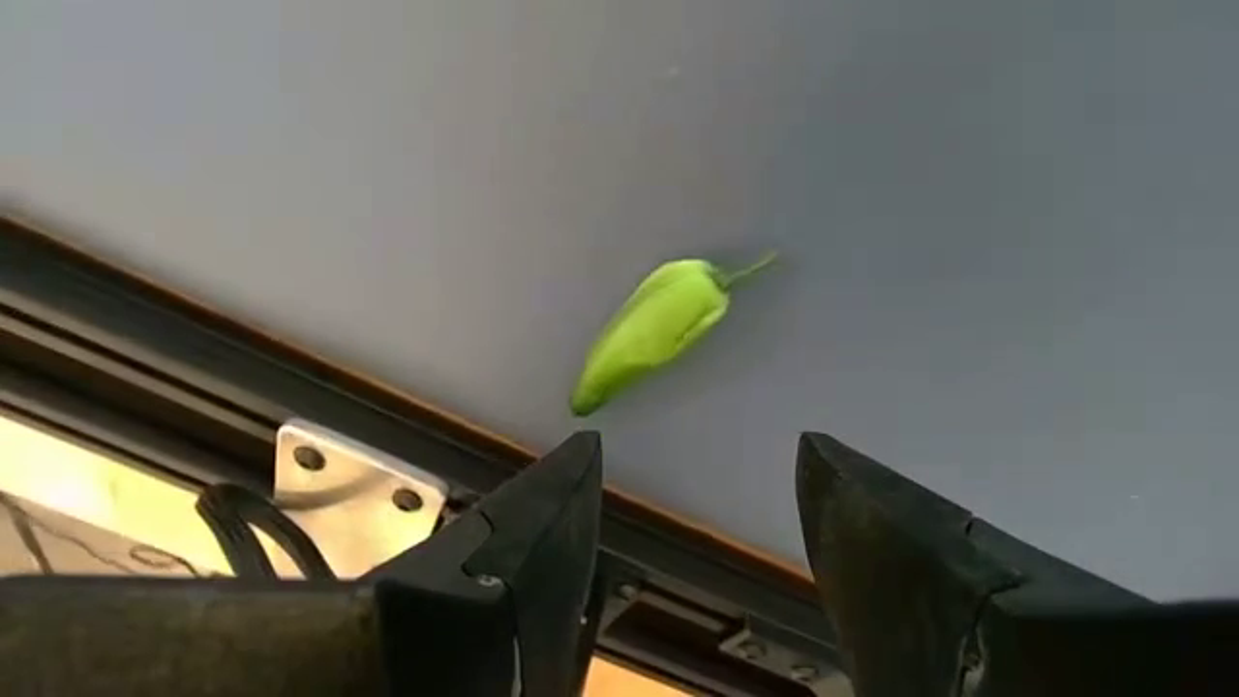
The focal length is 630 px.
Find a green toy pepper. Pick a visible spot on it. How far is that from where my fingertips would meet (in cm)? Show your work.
Where the fingertips would meet: pixel (683, 464), depth ≈ 11.0 cm
Green toy pepper: pixel (659, 332), depth ≈ 14.4 cm
Ahead = object depth - fingertip depth = 14.4 - 11.0 = 3.4 cm
Right of the fingertips ≈ -0.2 cm
Down from the fingertips ≈ -2.4 cm
Distance = sqrt(ahead^2 + right^2 + down^2) = sqrt(3.4^2 + (-0.2)^2 + (-2.4)^2) = 4.2 cm
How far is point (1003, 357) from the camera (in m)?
0.14
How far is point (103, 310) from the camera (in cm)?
16.9
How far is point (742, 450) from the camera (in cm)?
17.8
